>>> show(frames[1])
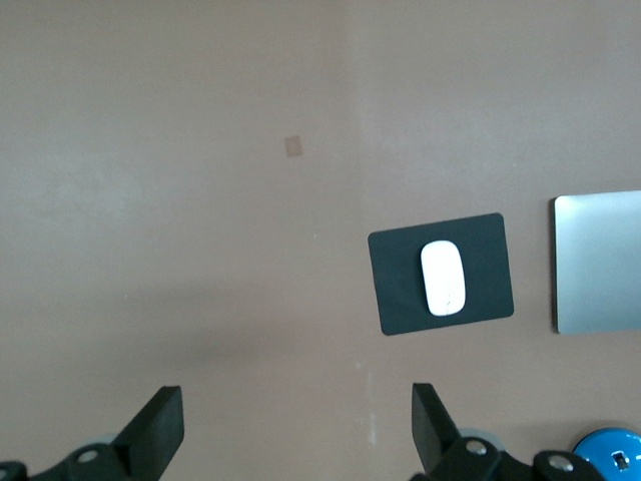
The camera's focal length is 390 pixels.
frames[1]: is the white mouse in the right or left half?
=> Right
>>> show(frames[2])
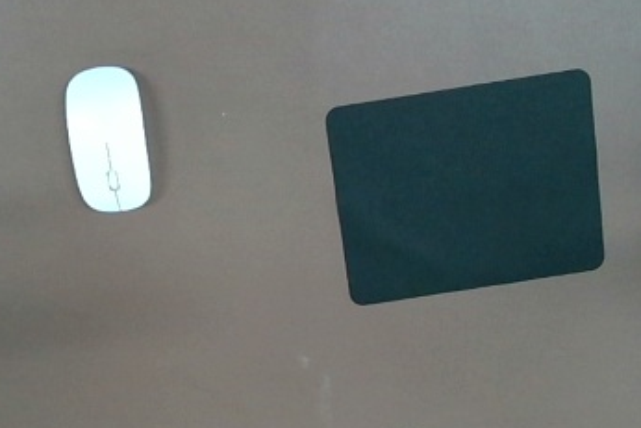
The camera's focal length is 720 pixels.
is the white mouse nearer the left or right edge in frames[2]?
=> Left
